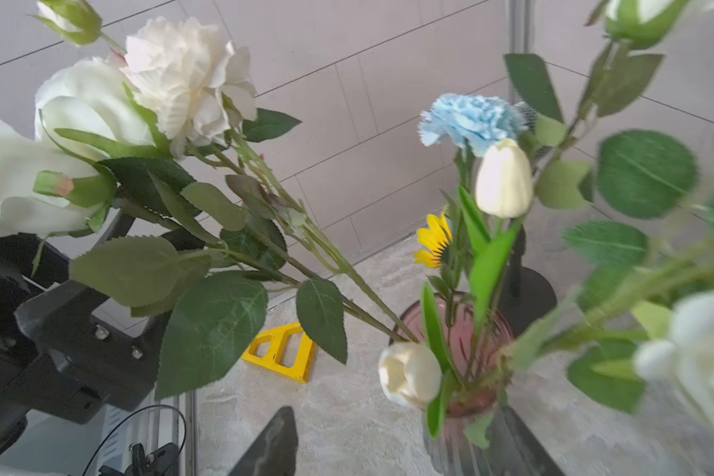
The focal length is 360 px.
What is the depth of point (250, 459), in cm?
7.2
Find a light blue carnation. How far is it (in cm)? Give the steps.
Location: (472, 120)
Opposite edges: (422, 112), (520, 134)
Size in the image = √((520 − 422)² + (134 − 112)²) = 100 px
True size ≈ 6.5 cm
Depth = focal length × true size / size in the image = 360 × 6.5 / 100 = 23.4 cm
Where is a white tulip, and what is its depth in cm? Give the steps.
Location: (504, 179)
Opposite edges: (475, 179), (533, 179)
Size in the image = 533 − 475 = 58 px
True size ≈ 3.3 cm
Depth = focal length × true size / size in the image = 360 × 3.3 / 58 = 20.5 cm
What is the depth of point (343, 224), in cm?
70.3
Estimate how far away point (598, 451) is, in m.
0.389
